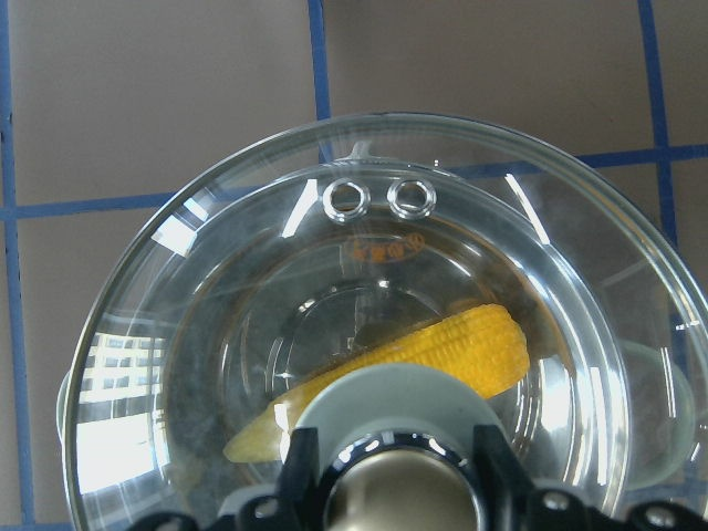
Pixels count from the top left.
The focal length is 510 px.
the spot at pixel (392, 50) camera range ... 37.5 cm
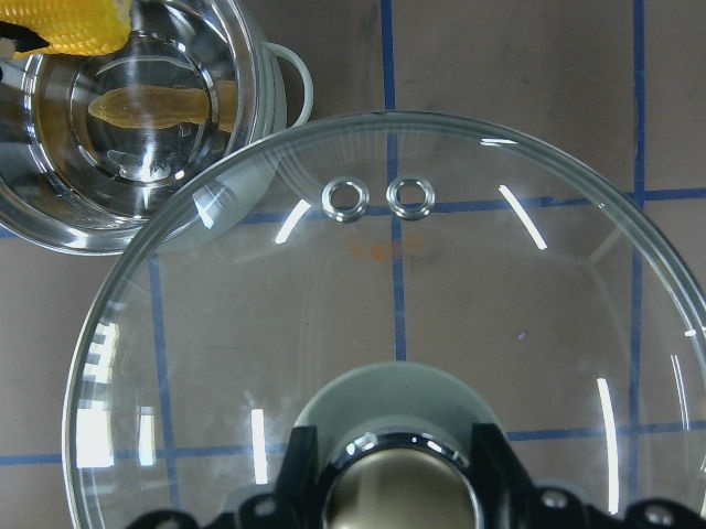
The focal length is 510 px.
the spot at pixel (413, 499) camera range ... 12.8 cm
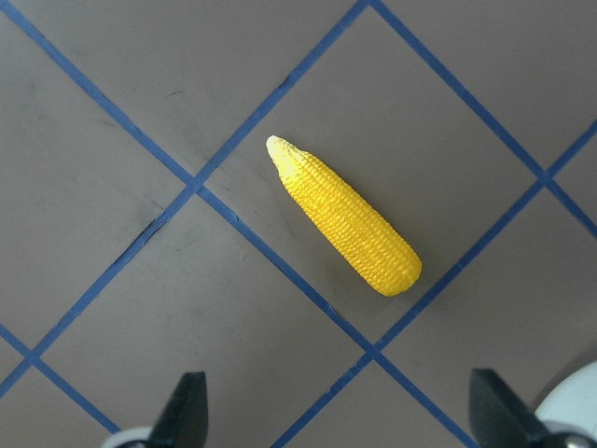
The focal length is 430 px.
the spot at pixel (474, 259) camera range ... 42.5 cm
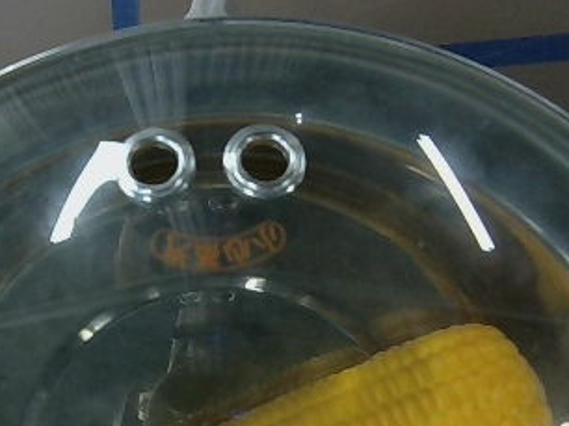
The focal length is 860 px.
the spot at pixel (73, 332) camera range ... 26.9 cm
